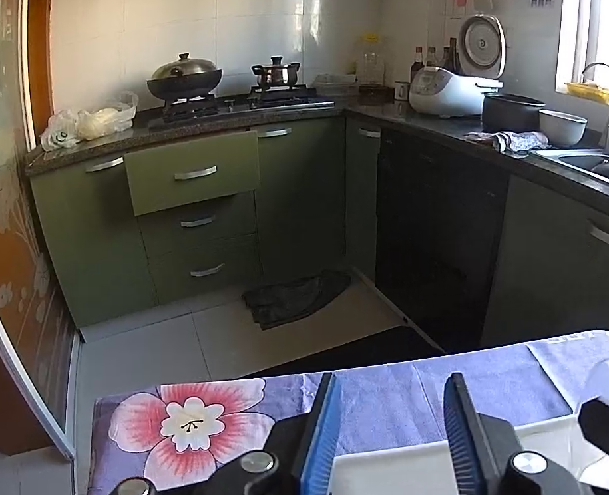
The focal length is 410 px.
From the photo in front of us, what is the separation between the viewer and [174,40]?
173.8 centimetres

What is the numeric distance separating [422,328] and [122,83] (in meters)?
1.735

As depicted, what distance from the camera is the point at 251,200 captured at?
5.323 feet

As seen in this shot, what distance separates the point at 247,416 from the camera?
0.350m

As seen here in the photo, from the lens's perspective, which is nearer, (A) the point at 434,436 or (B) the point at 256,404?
(A) the point at 434,436

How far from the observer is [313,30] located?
77.38 inches

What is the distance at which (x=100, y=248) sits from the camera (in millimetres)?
1472

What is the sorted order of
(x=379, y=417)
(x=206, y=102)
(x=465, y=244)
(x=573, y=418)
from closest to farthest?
(x=573, y=418)
(x=379, y=417)
(x=465, y=244)
(x=206, y=102)

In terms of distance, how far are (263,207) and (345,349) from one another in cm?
65.0

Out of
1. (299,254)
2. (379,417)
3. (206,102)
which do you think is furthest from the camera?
(299,254)

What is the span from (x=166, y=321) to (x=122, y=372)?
0.343 metres

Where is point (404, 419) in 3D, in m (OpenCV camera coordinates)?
(0.084, 0.150, 0.328)

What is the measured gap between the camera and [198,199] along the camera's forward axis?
56.56 inches

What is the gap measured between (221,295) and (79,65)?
1318 millimetres

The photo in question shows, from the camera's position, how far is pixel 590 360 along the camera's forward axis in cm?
35.8

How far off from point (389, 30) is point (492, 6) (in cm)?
67.8

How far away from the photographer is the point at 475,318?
1115 mm

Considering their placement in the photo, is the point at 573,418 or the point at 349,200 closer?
the point at 573,418

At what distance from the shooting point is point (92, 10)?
1.521m

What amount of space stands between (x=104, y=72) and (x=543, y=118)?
1.842 metres

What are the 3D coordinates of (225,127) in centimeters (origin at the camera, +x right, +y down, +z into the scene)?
(-30.3, -43.9, 145.2)

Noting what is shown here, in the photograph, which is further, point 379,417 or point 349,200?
point 349,200

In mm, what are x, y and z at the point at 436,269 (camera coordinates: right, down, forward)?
(421, 69, 1259)
